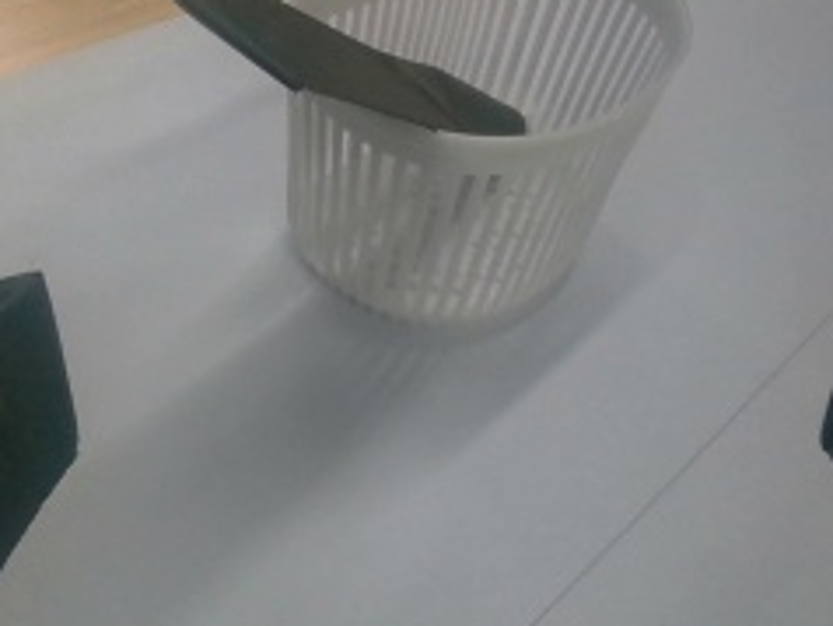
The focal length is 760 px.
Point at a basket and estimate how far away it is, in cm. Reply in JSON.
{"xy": [442, 222], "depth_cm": 22.2}
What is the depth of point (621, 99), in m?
0.27
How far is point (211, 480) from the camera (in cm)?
23.2
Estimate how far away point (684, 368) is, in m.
0.29
